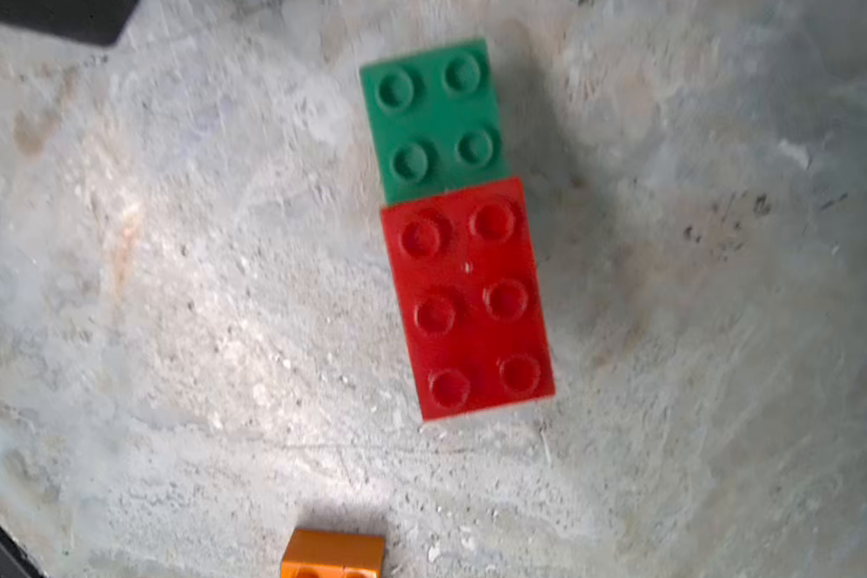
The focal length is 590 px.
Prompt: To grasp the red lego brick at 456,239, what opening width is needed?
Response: 3.1 cm

